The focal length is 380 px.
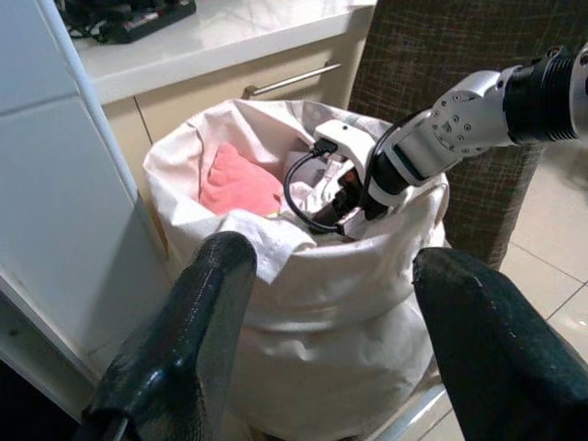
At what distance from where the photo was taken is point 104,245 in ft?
1.225

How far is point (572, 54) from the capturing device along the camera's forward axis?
0.241 m

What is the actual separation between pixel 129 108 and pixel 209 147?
14.2 cm

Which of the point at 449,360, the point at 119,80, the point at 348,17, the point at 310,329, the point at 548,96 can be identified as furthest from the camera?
the point at 348,17

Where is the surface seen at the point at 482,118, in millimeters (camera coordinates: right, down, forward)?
(142, -79, 285)

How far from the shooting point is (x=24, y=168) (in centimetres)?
29.3

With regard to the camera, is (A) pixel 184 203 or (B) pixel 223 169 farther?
(B) pixel 223 169

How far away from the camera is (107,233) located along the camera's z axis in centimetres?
36.8

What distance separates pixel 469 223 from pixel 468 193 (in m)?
0.051

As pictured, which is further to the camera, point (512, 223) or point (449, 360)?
point (512, 223)

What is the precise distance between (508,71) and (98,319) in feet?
1.510

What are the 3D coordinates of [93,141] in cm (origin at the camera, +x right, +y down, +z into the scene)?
(-17.4, -6.8, 31.4)

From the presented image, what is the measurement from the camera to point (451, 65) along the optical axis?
1.866ft

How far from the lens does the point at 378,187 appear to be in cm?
38.5

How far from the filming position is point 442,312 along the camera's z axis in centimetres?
8.6

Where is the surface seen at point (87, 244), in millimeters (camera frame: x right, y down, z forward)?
(-206, 23, 362)

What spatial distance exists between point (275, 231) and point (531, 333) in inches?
9.66

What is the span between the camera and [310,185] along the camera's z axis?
518 mm

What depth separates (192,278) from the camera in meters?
0.072

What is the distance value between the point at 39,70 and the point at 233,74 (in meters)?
0.354

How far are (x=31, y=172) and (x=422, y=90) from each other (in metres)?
0.554

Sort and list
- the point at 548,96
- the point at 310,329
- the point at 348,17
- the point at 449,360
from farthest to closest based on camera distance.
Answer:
the point at 348,17 → the point at 310,329 → the point at 548,96 → the point at 449,360

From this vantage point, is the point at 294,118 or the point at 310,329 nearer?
the point at 310,329
